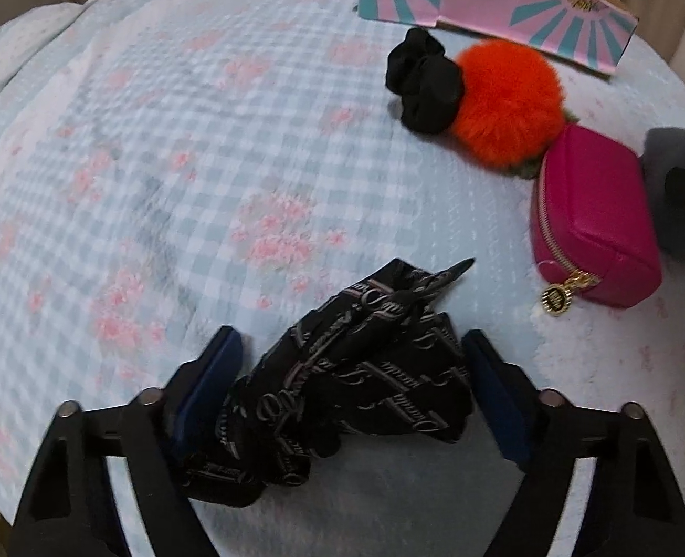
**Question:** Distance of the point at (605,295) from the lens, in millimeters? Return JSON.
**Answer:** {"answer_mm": 120}

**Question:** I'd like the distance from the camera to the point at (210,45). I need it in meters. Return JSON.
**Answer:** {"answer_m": 0.241}

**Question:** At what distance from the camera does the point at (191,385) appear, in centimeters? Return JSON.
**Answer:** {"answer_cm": 8.0}

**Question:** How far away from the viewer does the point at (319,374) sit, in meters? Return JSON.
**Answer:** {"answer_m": 0.091}

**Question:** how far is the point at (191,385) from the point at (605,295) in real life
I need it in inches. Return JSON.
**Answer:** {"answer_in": 6.9}

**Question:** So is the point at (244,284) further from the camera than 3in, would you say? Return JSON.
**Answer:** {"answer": true}

